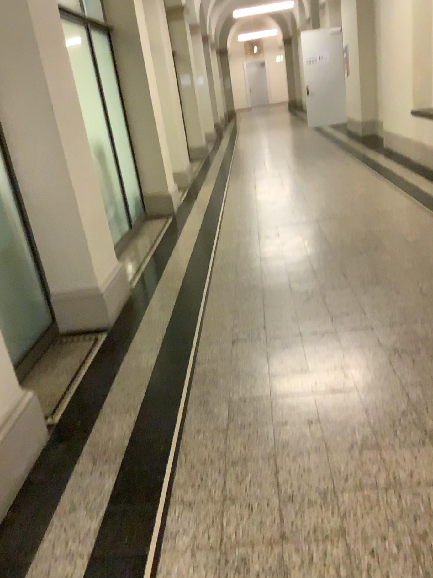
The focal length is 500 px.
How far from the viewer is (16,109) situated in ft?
9.59

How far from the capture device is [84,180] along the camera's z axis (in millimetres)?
3350

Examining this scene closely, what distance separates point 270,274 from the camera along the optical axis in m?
4.07

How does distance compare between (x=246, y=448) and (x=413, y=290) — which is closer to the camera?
(x=246, y=448)

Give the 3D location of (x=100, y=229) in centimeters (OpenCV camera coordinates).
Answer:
(-82, -42, 354)

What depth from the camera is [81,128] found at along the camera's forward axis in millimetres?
3407

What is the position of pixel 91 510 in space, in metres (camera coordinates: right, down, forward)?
(-0.48, 0.85, 1.92)

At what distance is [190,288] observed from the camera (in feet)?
13.2

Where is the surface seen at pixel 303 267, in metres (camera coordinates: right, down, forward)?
(0.72, -0.18, 4.12)

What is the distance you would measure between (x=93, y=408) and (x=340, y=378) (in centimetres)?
127

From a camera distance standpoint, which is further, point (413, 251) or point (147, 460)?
point (413, 251)

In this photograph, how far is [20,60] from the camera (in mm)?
2826

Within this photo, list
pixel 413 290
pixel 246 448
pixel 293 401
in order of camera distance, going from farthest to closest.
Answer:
1. pixel 413 290
2. pixel 293 401
3. pixel 246 448

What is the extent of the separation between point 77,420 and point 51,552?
0.81 metres

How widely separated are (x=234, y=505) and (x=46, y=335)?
1968 mm

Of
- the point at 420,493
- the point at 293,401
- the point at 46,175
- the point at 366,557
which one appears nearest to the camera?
the point at 366,557

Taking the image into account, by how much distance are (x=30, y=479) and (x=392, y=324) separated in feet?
6.91

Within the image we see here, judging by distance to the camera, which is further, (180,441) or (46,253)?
(46,253)

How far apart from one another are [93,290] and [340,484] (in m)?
2.08

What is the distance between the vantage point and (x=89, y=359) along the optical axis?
3099 mm

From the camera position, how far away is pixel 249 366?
2746mm

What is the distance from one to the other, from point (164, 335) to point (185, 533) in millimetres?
1635

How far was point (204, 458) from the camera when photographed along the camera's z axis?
6.87ft
